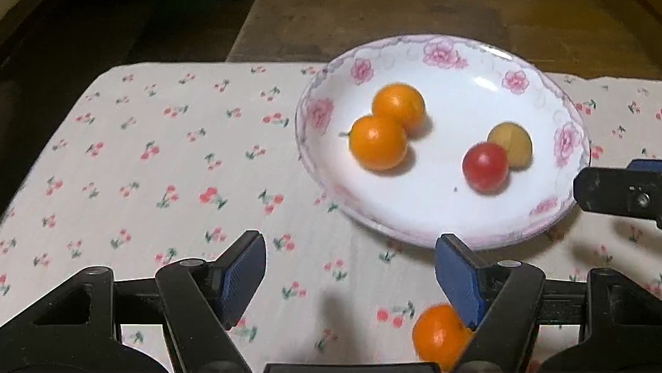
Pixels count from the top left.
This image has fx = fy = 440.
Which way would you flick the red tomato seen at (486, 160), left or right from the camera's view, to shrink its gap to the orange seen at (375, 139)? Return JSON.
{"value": "left"}

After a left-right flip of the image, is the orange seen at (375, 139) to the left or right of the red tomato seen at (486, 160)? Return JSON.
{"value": "right"}

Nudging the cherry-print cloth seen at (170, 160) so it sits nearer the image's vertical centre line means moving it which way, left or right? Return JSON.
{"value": "right"}

